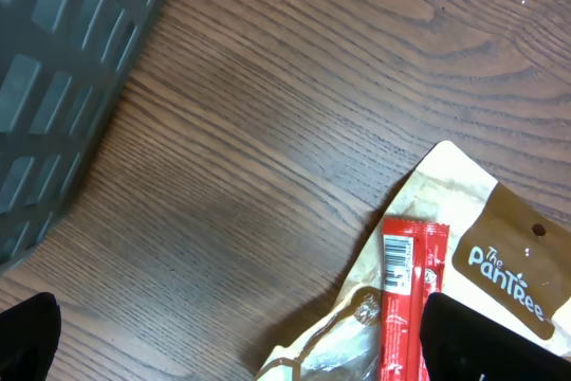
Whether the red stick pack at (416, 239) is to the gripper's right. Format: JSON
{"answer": true}
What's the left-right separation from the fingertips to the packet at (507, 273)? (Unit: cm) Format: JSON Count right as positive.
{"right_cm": 15.8}
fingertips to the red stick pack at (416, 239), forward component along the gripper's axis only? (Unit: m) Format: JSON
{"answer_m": 0.091}
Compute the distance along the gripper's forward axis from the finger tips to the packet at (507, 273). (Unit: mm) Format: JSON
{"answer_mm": 86}
